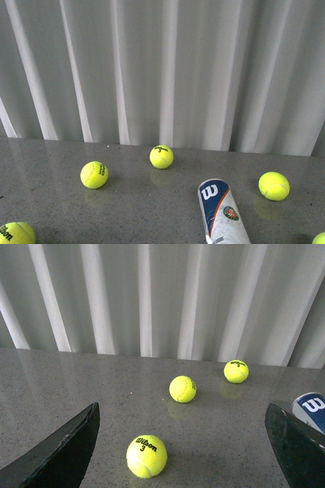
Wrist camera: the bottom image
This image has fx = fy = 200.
> Is the gripper to the left of the can near column 311, row 407 in the image?
[A] No
[B] Yes
B
> Along the gripper's pointing direction, how far is the fingertip plane from the can near column 311, row 407?
[A] 21.1 centimetres
[B] 98.1 centimetres
[C] 45.5 centimetres
A
